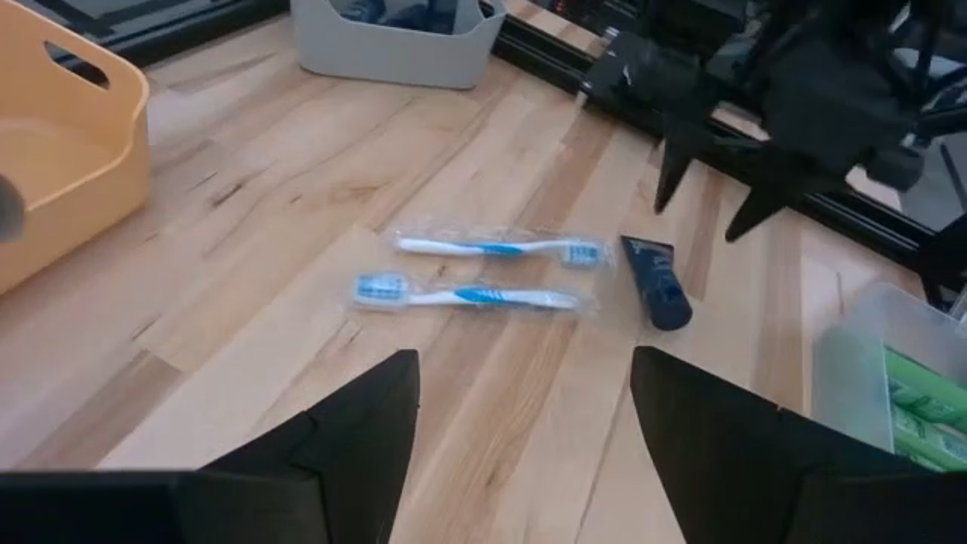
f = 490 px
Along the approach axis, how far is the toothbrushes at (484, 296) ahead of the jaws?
0.210 meters
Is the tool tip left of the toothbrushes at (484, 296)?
no
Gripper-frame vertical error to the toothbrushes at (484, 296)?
0.070 meters down
